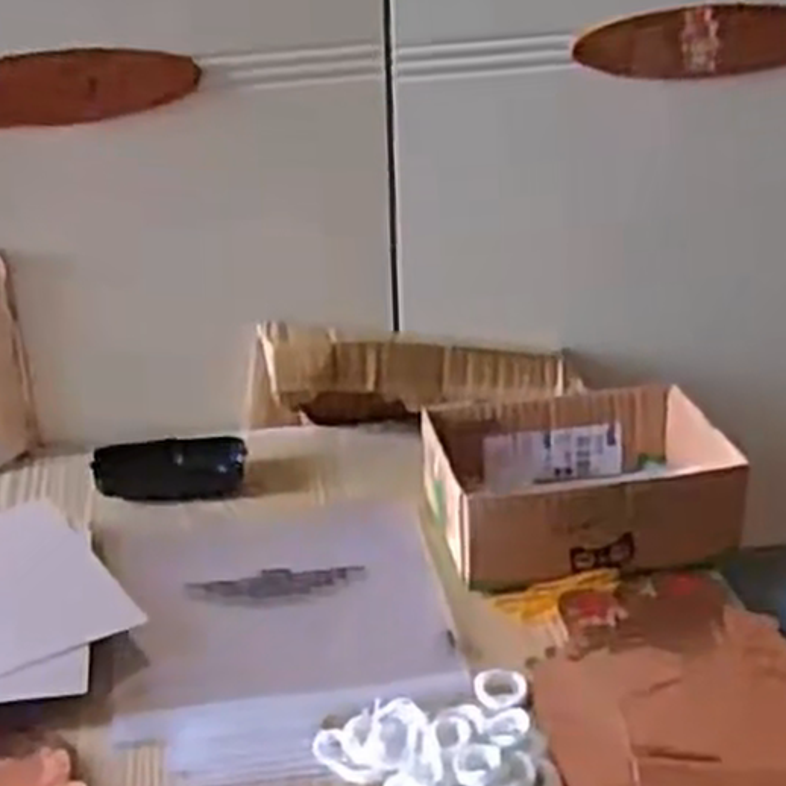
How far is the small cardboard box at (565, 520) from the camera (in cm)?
77.5
